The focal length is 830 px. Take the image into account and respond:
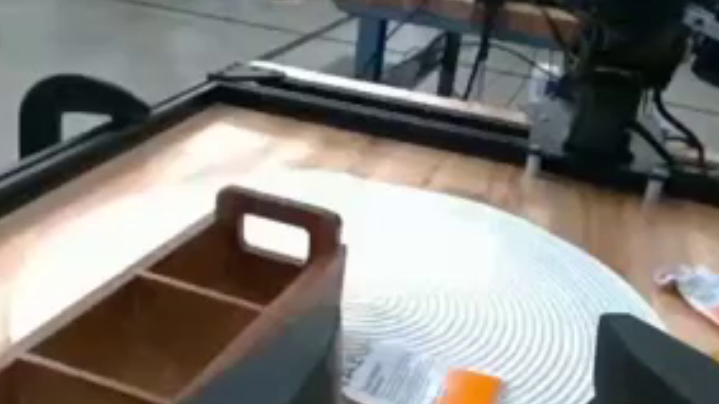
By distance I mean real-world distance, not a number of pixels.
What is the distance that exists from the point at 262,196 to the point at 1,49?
413.0 cm

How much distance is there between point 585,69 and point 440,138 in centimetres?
15.0

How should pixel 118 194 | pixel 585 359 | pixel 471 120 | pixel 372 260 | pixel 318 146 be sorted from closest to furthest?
pixel 585 359 → pixel 372 260 → pixel 118 194 → pixel 318 146 → pixel 471 120

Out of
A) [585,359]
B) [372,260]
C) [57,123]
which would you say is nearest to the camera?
[585,359]

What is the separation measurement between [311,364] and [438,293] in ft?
1.386

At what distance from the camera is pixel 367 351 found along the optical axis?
1.426ft

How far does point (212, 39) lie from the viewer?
452.2cm

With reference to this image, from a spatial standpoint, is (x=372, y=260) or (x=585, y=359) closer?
(x=585, y=359)

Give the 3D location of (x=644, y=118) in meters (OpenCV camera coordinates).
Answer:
(0.267, -0.079, 0.757)

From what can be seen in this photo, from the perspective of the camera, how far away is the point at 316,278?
15.88 inches

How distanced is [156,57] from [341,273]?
3.865m

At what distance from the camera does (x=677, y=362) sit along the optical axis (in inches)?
3.43

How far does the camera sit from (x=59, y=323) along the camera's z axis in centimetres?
34.0

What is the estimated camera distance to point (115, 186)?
60.7 centimetres

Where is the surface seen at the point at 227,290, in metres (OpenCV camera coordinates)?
(-0.071, 0.048, 0.453)

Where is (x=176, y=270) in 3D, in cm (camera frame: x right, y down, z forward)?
(-9.1, 3.4, 41.9)

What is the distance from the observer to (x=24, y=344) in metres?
0.325

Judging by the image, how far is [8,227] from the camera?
1.738 feet

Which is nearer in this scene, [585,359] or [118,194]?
[585,359]

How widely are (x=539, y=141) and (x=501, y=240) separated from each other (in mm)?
200

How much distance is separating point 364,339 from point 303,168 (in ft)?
0.866

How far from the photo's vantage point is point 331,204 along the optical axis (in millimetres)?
617
